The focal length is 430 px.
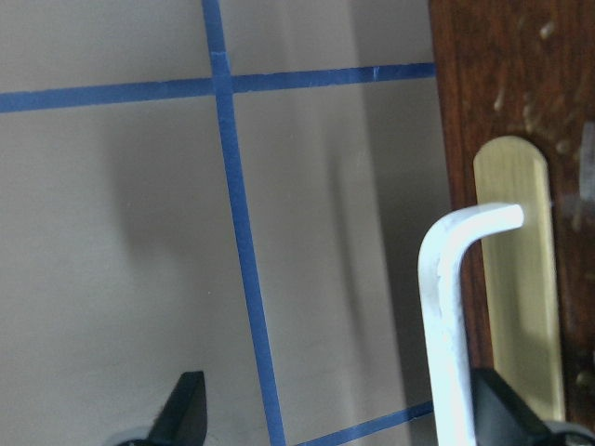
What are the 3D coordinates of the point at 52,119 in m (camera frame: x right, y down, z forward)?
(-0.132, -0.056, 0.230)

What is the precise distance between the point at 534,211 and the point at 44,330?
0.25 m

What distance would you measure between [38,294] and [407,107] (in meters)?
0.25

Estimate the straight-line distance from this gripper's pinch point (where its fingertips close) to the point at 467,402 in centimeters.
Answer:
4.6

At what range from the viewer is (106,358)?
0.815 ft

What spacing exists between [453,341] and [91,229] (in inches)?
7.75

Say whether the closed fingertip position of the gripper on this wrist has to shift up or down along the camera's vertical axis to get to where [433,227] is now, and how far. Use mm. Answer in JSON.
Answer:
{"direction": "up", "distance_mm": 57}

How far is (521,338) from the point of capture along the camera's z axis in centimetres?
15.3

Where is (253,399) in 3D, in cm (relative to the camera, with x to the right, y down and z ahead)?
(-3.0, 11.2, 27.7)

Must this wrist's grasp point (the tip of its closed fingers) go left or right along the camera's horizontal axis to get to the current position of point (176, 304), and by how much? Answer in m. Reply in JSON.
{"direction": "left", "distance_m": 0.086}

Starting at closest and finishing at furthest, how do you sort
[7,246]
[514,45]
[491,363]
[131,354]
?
[514,45] → [491,363] → [7,246] → [131,354]

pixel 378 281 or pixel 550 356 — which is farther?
pixel 378 281

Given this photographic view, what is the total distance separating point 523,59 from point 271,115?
15.6 cm

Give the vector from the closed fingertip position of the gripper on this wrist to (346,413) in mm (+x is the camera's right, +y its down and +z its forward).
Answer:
(20, 74, 138)

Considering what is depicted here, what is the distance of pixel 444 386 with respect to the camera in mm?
143

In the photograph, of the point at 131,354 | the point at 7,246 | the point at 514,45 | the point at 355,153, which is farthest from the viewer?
the point at 355,153

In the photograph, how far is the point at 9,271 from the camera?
23.0 centimetres

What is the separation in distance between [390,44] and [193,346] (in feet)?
0.76

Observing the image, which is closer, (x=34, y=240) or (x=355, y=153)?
(x=34, y=240)

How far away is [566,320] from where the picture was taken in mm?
139

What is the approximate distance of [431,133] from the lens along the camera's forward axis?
29.9cm

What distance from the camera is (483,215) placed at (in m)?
0.14

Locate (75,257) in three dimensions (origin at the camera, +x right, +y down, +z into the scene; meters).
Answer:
(-0.124, 0.018, 0.239)

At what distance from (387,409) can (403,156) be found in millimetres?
179

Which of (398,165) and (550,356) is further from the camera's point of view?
(398,165)

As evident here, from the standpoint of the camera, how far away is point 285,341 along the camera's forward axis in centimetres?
28.0

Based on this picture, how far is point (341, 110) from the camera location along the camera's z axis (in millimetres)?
278
